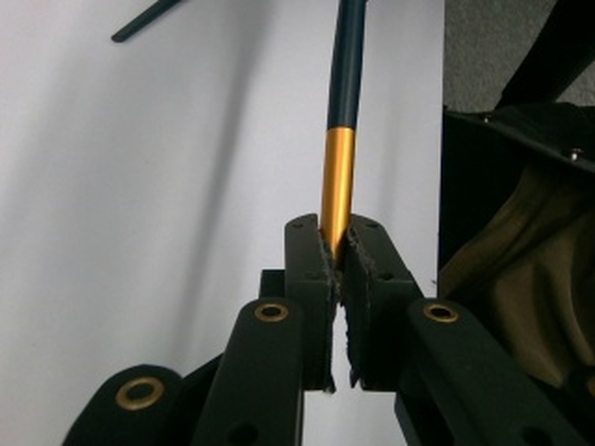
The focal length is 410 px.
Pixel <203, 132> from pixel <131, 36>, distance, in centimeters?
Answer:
7.0
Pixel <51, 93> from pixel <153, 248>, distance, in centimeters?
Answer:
9.8
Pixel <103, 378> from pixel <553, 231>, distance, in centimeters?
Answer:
32.2
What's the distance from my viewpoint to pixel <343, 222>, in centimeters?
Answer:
9.8
